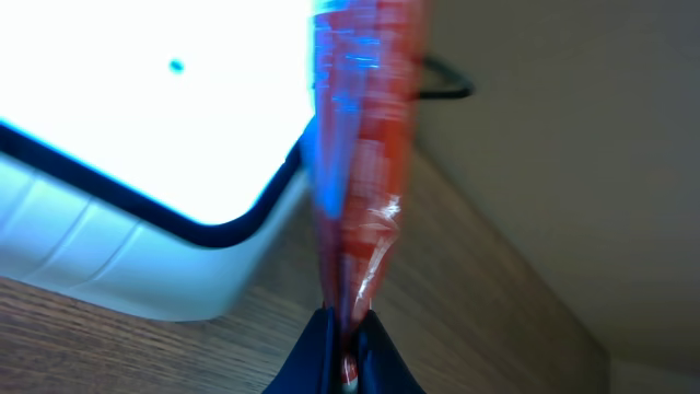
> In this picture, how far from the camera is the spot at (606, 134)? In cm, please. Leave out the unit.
20.5
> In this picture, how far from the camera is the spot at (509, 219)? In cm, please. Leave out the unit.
33.3
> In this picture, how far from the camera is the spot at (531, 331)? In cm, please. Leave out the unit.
39.4
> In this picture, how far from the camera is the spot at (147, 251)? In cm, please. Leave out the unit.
8.6
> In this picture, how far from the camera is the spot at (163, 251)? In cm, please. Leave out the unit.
8.8
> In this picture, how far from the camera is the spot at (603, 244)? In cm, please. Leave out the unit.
31.6
